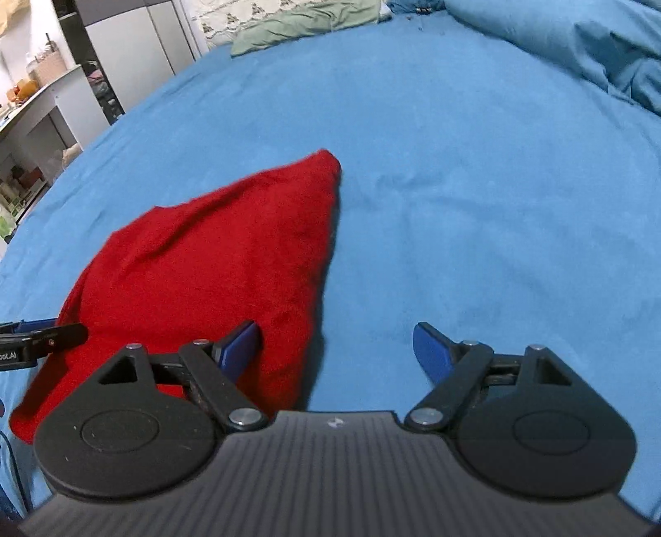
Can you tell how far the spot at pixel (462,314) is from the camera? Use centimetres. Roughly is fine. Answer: 14 centimetres.
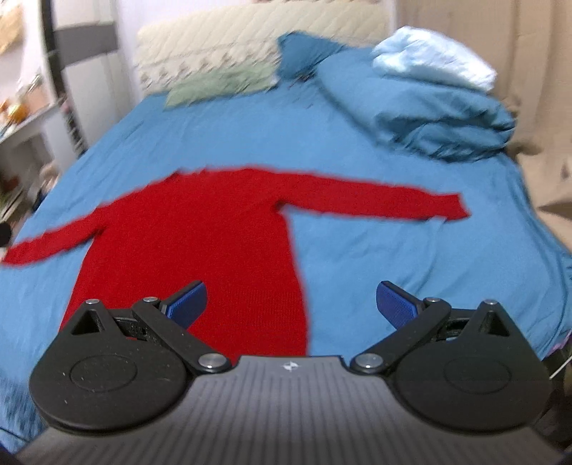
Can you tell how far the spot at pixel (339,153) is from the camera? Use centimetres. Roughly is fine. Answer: 73 centimetres.
